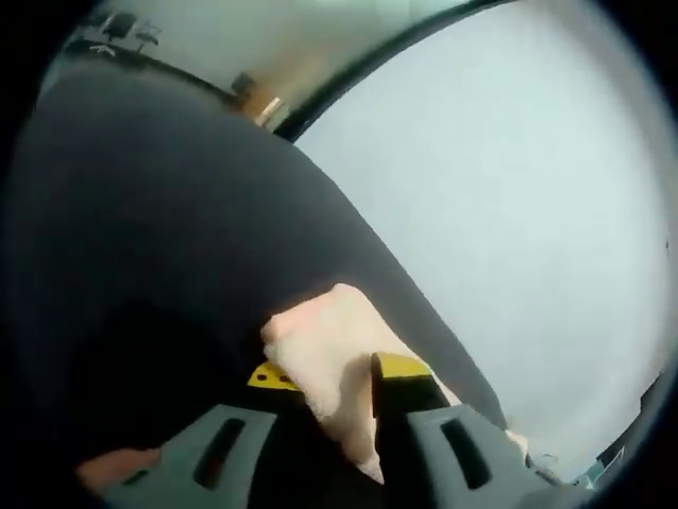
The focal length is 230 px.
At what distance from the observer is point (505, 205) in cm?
51.7

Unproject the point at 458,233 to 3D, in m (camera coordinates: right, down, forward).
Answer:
(0.321, -0.064, 0.577)

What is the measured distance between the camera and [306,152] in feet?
2.13

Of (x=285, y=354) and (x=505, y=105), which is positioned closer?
(x=285, y=354)

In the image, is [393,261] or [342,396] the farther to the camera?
[393,261]

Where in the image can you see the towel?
(318, 339)

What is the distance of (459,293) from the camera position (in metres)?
0.60

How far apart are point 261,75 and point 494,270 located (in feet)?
2.70

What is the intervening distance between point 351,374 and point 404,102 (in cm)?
69.8

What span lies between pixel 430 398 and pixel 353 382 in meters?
0.04

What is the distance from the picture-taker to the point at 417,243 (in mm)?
615

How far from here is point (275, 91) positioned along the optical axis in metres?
0.45

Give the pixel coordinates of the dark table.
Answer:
(159, 265)

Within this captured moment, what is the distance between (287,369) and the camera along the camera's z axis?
92 mm

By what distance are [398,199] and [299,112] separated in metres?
0.41

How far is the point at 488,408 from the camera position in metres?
0.39

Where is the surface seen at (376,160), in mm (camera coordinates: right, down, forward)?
(91, -275, 601)

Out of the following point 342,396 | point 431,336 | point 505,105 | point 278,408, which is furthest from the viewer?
point 505,105

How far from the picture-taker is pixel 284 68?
0.39 m
